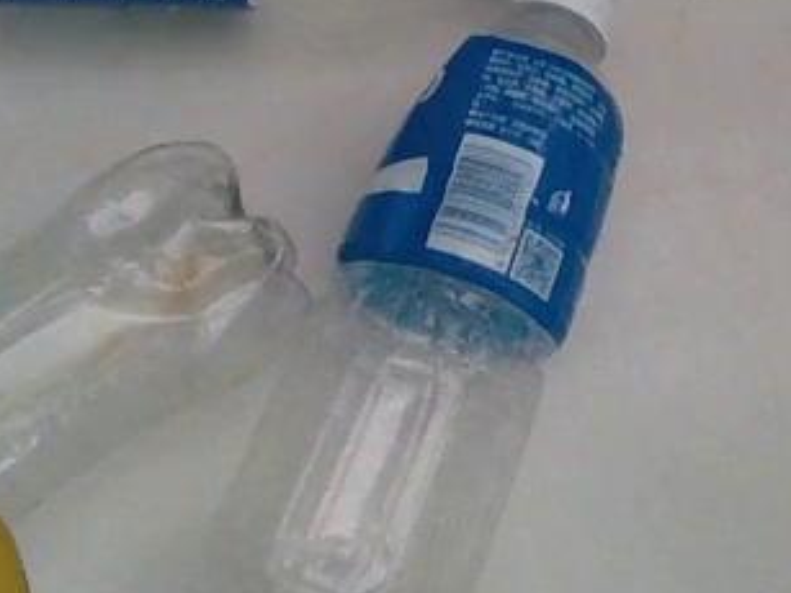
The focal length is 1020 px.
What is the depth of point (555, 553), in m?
0.28
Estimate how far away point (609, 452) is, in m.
0.30
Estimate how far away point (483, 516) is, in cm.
26.9
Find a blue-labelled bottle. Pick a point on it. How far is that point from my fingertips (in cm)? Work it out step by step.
Where the fingertips would meet: at (528, 564), depth ~ 9.4 cm
Blue-labelled bottle: at (351, 534), depth ~ 23.9 cm
Forward = object depth - fingertip depth = 23.9 - 9.4 = 14.5 cm
Right of the fingertips ~ -3.9 cm
Down from the fingertips ~ 4.8 cm
Straight-line distance = sqrt(forward**2 + right**2 + down**2) = sqrt(14.5**2 + (-3.9)**2 + 4.8**2) = 15.8 cm
